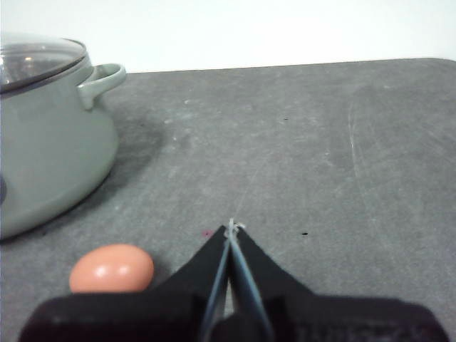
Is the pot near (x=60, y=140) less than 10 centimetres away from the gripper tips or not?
No.
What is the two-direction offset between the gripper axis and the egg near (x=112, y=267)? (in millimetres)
To center the egg near (x=112, y=267) on the tool axis, the gripper moves 86 millimetres to the left and 74 millimetres down.
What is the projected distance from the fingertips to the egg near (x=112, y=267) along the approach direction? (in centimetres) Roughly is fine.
Roughly 8 centimetres.
